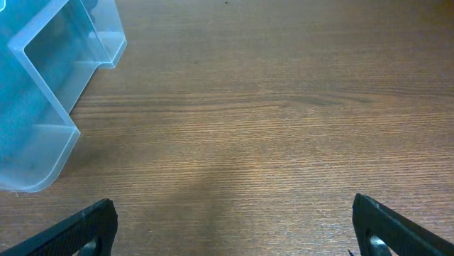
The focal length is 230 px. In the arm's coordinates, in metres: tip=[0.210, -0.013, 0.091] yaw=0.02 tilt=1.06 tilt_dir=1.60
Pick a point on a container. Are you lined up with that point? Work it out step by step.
Container: pixel (64, 39)
Spot straight below the gripper: (227, 250)
Error right in the picture ≈ -0.179 m
Error up in the picture ≈ 0.197 m
Picture right, in the arm's axes = (cos(yaw), sin(yaw)) = (cos(0.02), sin(0.02)) = (1.000, 0.020)
Picture up, in the arm's axes = (-sin(yaw), cos(yaw)) = (-0.020, 1.000)
Move = error right × picture right + error up × picture up = -0.179 × (1.000, 0.020) + 0.197 × (-0.020, 1.000) = (-0.183, 0.193) m
New position = tip + move = (0.210, -0.013) + (-0.183, 0.193) = (0.027, 0.180) m
Distance to move = √((-0.183)² + 0.193²) = 0.266 m
Lined up (within 0.02 m)? 0.266 ≥ 0.02, so no
